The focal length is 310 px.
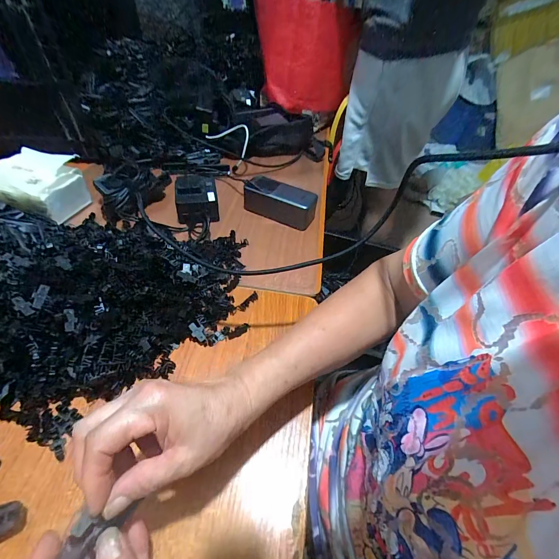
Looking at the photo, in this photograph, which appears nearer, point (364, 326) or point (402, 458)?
point (402, 458)

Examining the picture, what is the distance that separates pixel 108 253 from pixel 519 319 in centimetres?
39.9

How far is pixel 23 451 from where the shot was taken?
0.307 metres

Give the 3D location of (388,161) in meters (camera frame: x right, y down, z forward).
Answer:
(0.319, -0.344, 0.897)

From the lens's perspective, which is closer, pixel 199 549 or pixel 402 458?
pixel 402 458

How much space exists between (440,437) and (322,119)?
82.8cm

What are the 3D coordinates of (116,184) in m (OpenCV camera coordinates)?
(-0.281, -0.164, 0.529)

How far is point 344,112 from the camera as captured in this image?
2.753 ft

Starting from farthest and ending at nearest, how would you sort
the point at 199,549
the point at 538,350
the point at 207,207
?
the point at 207,207 > the point at 199,549 > the point at 538,350

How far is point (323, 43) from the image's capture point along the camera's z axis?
2.642 feet

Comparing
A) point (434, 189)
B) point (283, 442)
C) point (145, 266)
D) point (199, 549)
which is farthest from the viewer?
point (434, 189)

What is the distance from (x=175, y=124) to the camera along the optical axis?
66.3 cm

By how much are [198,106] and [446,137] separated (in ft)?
8.013

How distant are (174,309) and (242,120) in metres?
0.532

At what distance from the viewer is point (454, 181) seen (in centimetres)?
173.7

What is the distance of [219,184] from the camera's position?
2.118ft

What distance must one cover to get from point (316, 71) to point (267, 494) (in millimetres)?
1021

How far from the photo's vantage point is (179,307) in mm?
395

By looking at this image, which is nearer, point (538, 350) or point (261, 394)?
point (538, 350)

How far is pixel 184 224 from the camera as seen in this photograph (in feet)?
1.801

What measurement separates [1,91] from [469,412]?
87.3 cm

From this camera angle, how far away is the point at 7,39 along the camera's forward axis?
1.684 ft

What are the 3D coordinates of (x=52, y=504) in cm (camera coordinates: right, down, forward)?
(-21.0, 20.8, 28.3)
